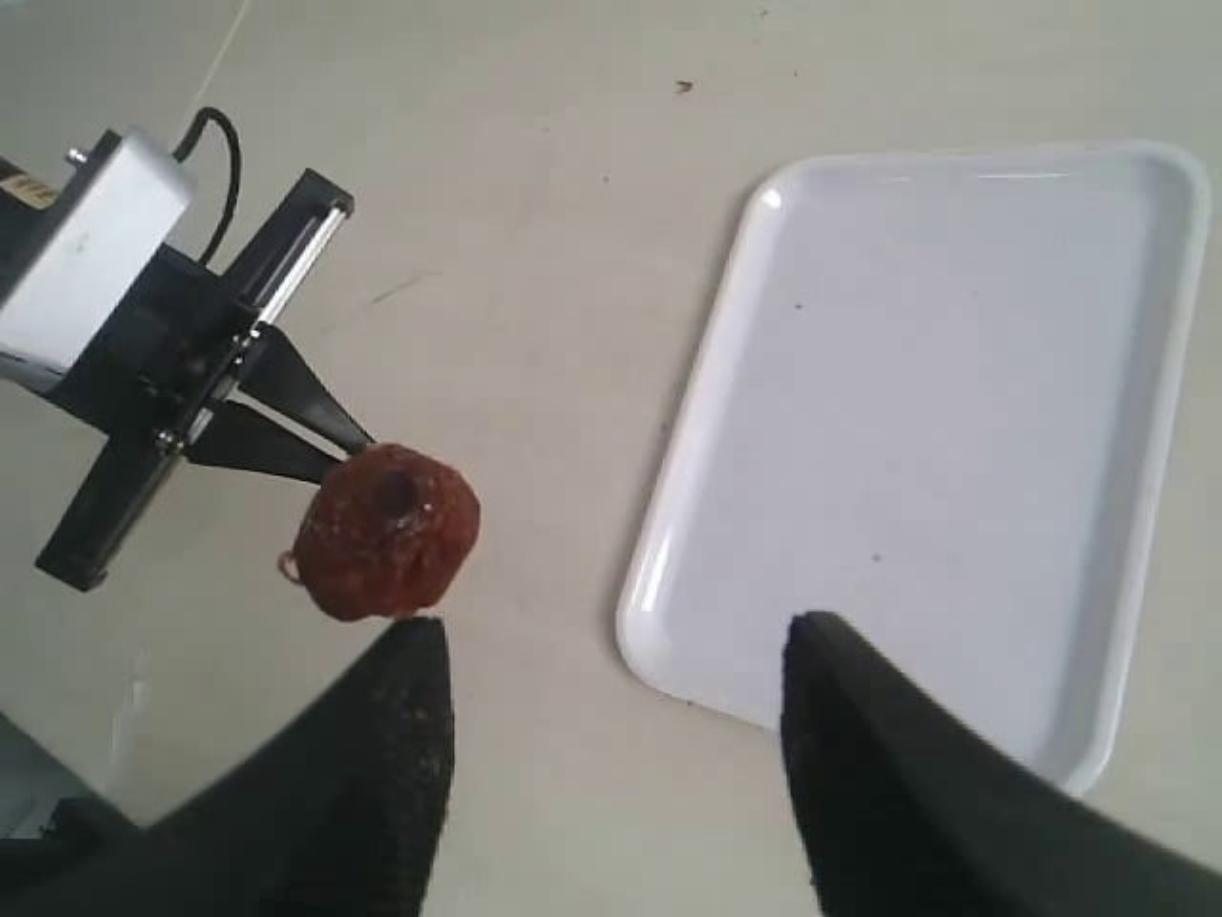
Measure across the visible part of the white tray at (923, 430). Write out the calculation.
Physical size ≈ 19.7 cm
Edge pixels: (691, 377), (1162, 478)
Apparent size = √((1162 - 691)² + (478 - 377)²) = 482 px
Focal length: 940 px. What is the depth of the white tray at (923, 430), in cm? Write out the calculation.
Depth = focal length × physical size / apparent size = 940 × 19.7 / 482 = 38.4 cm
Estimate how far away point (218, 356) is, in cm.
31.1
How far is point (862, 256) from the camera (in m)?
0.44
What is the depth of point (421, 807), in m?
0.10
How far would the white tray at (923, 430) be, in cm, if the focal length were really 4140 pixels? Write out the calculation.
Depth = focal length × physical size / apparent size = 4140 × 19.7 / 482 = 169.2 cm
